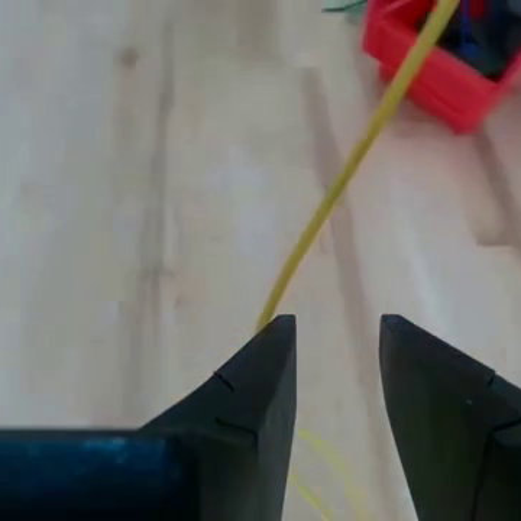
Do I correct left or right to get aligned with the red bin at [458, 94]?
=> Right
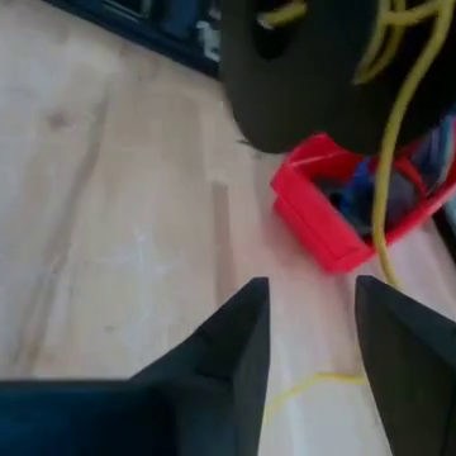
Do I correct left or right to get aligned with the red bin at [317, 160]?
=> Right
